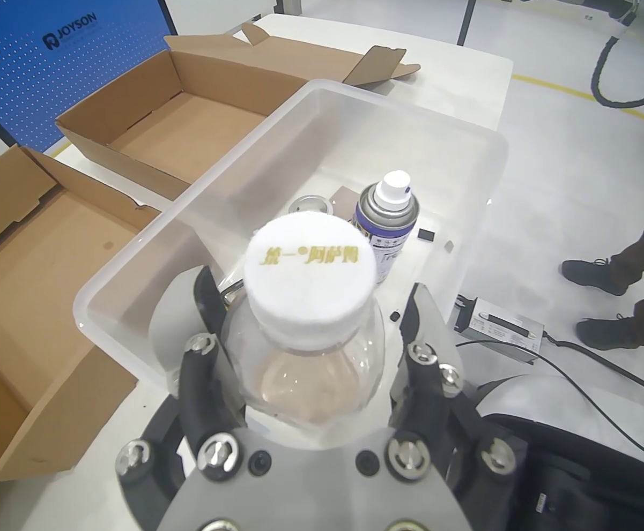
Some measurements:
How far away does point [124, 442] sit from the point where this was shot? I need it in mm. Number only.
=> 183
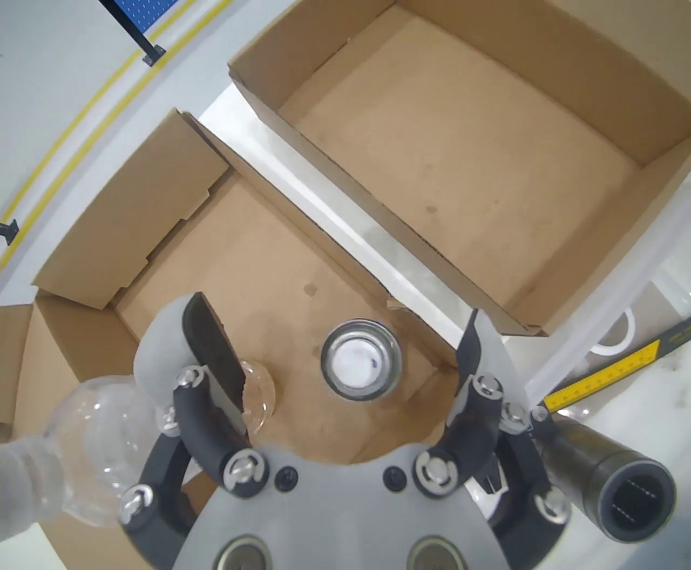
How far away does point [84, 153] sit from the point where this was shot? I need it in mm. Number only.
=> 1447
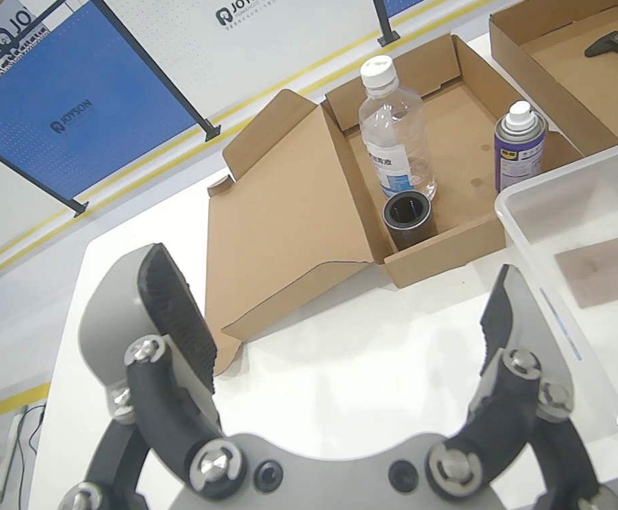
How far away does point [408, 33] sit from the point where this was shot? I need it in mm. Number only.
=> 2050
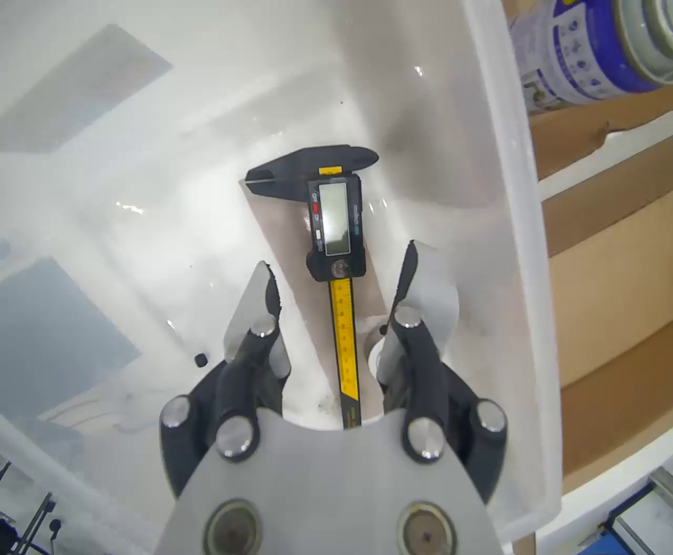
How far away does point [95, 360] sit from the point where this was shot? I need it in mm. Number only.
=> 171
